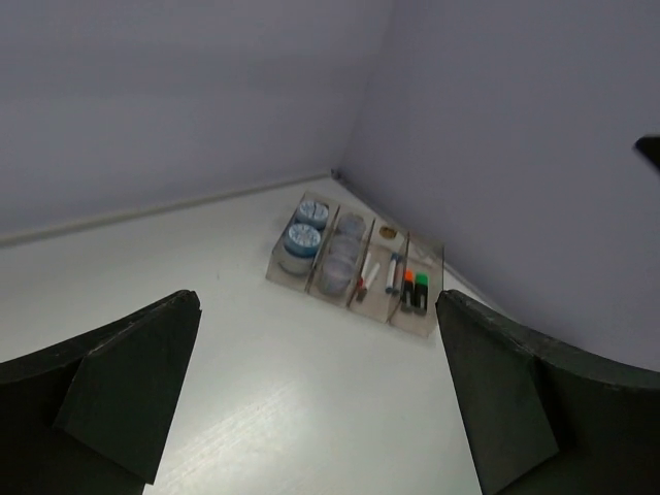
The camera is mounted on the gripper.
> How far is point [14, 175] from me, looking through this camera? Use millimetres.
603 mm or so.
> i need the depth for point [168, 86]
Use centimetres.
67.0 cm from the camera.
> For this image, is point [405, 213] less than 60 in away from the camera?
yep
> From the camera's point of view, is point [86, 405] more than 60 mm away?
yep
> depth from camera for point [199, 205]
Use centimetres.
The camera is 82.1 cm from point [199, 205].
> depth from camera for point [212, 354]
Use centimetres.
About 57.5 cm.
